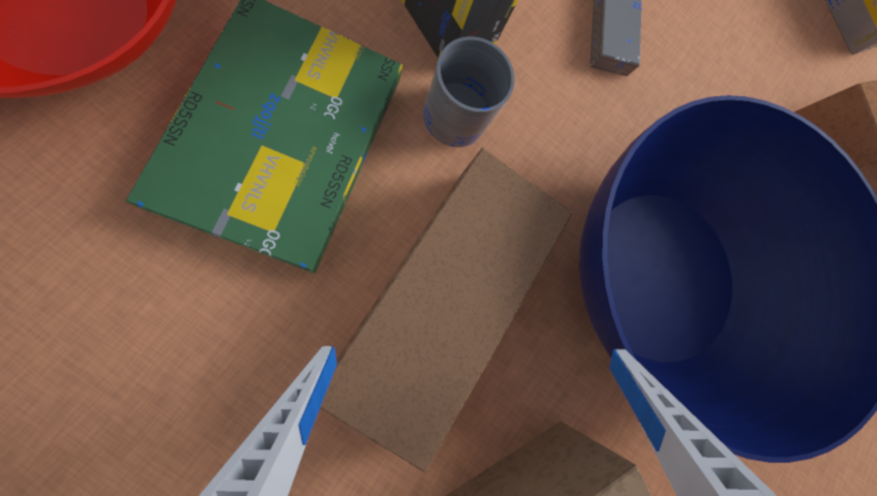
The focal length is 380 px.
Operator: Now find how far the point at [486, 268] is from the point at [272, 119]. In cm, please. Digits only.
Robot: 13.5
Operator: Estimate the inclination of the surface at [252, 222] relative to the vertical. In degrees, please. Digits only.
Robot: 90
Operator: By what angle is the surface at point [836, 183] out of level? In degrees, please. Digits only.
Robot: 78
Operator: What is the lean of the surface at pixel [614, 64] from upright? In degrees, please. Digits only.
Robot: 1
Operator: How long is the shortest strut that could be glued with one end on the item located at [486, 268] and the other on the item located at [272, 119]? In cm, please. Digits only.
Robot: 3.5
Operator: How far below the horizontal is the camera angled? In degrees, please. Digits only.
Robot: 76
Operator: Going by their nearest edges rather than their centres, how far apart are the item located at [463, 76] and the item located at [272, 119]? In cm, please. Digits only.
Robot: 1.9
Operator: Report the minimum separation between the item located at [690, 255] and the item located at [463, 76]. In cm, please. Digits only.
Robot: 6.2
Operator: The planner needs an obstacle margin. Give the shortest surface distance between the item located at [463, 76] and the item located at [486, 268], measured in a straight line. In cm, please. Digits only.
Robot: 1.9
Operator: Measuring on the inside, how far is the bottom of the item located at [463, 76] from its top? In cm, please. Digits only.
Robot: 3.9
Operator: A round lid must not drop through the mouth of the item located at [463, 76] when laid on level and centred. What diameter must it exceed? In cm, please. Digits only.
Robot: 3.8
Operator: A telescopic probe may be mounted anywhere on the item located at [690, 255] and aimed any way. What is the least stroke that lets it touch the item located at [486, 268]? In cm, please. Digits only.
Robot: 0.8
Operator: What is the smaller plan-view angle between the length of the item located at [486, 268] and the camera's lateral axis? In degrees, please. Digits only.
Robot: 57
